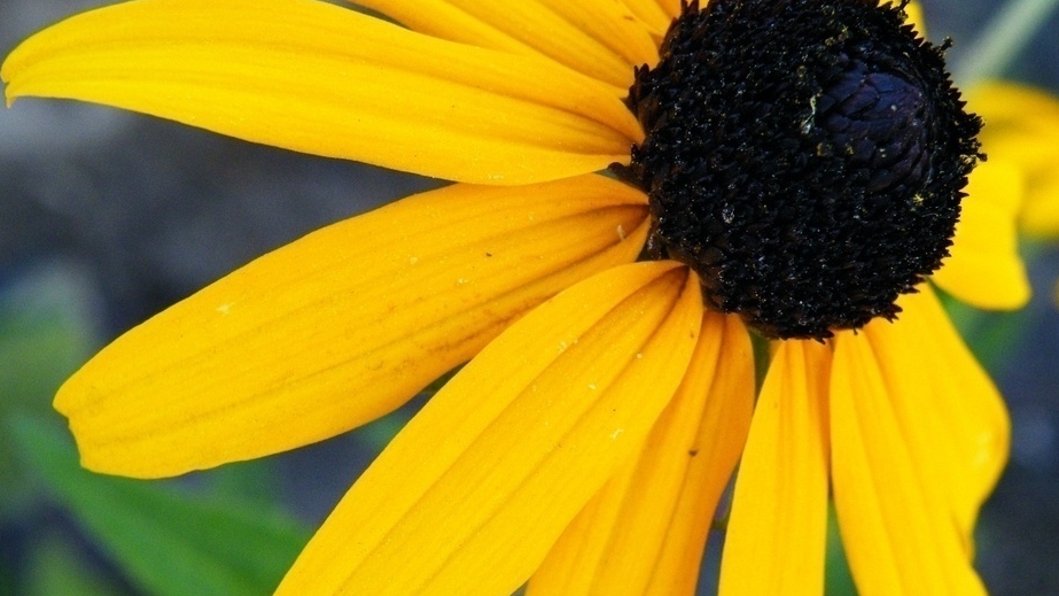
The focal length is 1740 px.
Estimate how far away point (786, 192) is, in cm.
8.5
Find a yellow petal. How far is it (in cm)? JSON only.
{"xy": [331, 86], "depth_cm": 8.1}
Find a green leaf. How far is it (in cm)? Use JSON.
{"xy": [172, 543], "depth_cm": 10.9}
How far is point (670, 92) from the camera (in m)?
0.09
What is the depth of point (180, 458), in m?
0.08
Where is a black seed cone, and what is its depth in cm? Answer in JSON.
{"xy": [802, 153], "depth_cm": 8.4}
